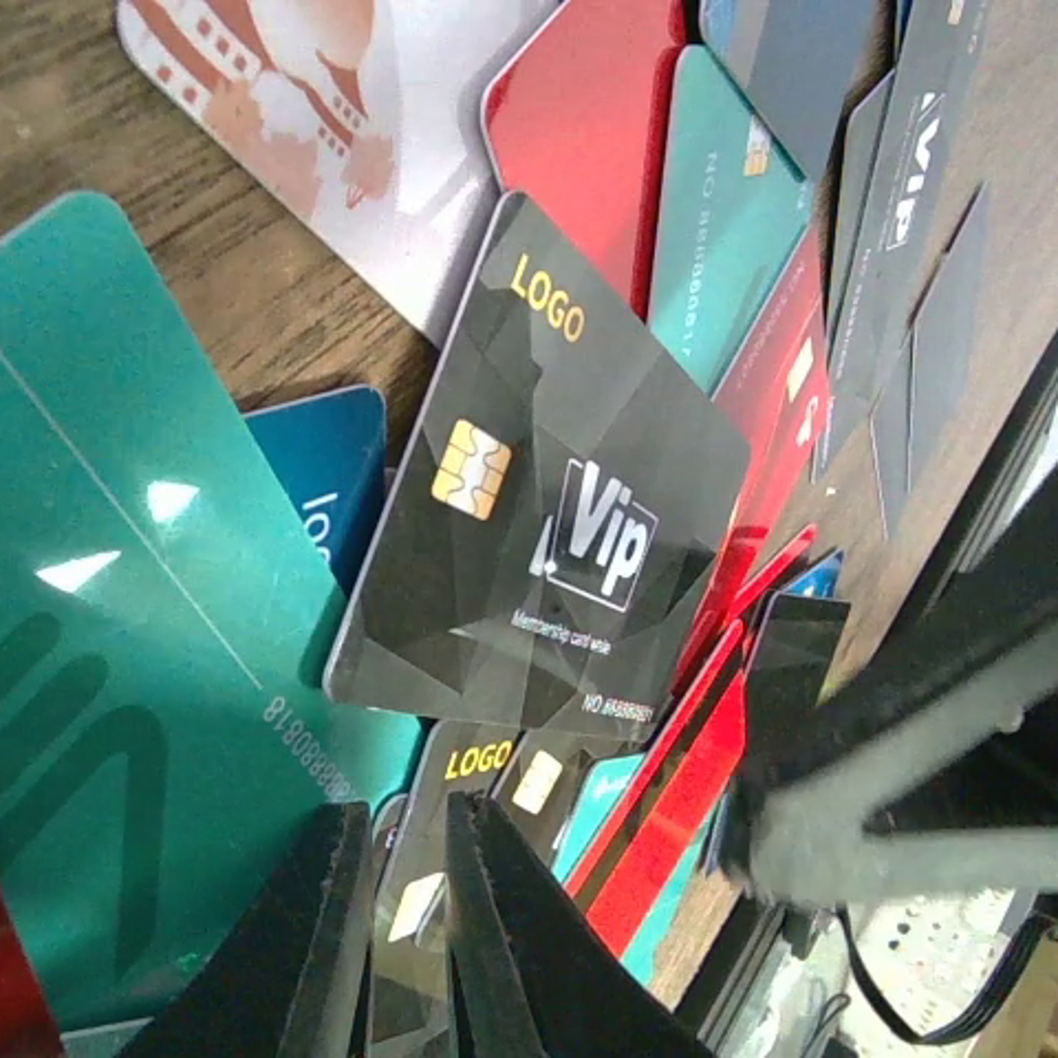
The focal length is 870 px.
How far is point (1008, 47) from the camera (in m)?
0.215
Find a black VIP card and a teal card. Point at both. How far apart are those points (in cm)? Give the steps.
Black VIP card: at (534, 578), depth ≈ 10.8 cm
Teal card: at (735, 199), depth ≈ 12.2 cm
Offset in the image plane ≈ 6.2 cm
Depth offset = 12.2 - 10.8 = 1.4 cm
Straight-line distance = sqrt(offset in the image plane^2 + depth offset^2) = sqrt(6.2^2 + 1.4^2) = 6.4 cm
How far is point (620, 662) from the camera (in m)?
0.133
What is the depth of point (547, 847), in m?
0.137
